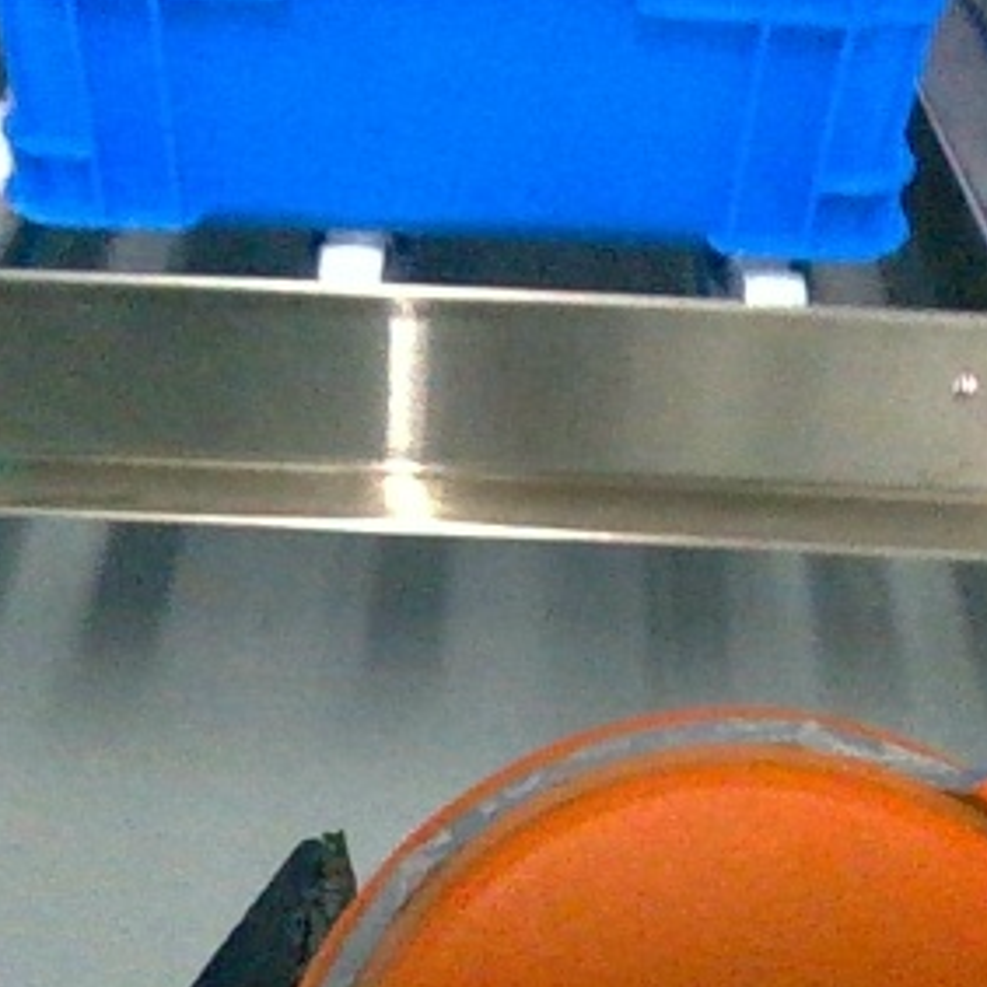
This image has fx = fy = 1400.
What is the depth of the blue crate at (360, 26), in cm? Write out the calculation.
True span ~ 29.0 cm
Edge pixels: (1, 26), (929, 26)
Span in the image = 929 - 1 = 928 px
Depth = focal length * true span / span in the image = 1400 * 29.0 / 928 = 43.8 cm
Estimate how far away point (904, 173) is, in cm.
47.9
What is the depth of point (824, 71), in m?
0.44
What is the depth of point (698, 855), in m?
0.07
